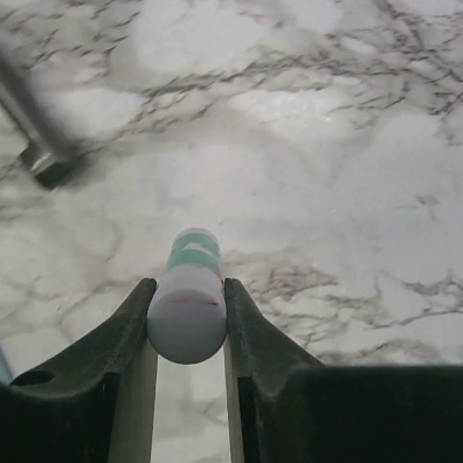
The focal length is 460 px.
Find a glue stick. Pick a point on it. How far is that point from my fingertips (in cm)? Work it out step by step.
Where the fingertips would meet: pixel (194, 291), depth ≈ 14.9 cm
Glue stick: pixel (187, 315), depth ≈ 10.8 cm
Ahead = object depth - fingertip depth = 10.8 - 14.9 = -4.1 cm
Right of the fingertips ≈ 0.0 cm
Down from the fingertips ≈ 0.0 cm
Total distance = sqrt(ahead^2 + right^2 + down^2) = sqrt((-4.1)^2 + 0.0^2 + 0.0^2) = 4.1 cm
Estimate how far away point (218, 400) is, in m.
0.27
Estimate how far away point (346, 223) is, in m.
0.26
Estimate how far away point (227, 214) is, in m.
0.25
